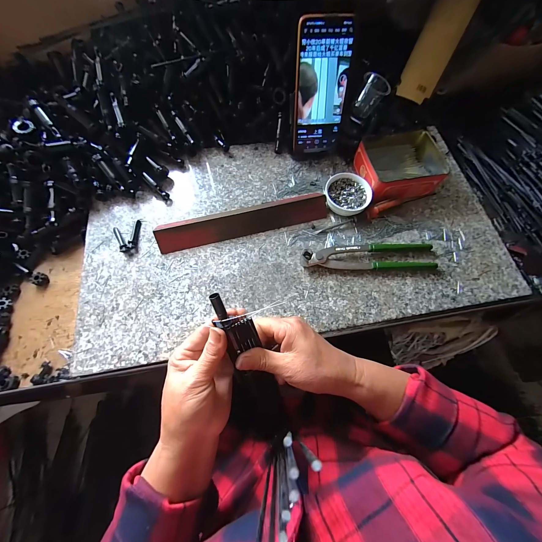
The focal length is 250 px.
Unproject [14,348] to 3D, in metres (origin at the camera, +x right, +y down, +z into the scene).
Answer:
(-0.348, 0.104, 0.339)

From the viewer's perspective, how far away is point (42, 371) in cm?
32.5

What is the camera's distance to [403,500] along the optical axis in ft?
0.601

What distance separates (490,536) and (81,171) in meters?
0.568

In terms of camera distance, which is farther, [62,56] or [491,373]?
[491,373]

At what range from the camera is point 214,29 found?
0.408 m

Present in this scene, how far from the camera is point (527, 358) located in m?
0.905

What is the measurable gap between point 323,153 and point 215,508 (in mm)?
512

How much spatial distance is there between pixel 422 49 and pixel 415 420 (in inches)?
24.90

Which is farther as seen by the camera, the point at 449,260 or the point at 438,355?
the point at 438,355

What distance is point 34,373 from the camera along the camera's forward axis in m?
0.326

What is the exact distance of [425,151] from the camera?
0.421 meters

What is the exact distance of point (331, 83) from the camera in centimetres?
35.5

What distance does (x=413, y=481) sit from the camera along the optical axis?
0.609 feet

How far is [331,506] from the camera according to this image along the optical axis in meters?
0.206

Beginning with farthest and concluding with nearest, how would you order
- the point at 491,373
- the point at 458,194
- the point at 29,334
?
the point at 491,373, the point at 458,194, the point at 29,334

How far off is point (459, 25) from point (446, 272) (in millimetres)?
470

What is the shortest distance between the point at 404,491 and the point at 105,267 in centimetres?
41.7

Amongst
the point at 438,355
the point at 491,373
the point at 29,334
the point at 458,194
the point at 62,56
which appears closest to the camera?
the point at 29,334

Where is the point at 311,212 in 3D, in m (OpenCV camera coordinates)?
(0.065, -0.094, 0.392)

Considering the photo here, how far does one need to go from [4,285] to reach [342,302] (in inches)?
19.21

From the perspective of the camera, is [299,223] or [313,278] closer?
[313,278]

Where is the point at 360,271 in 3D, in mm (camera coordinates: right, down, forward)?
(133, 1, 362)
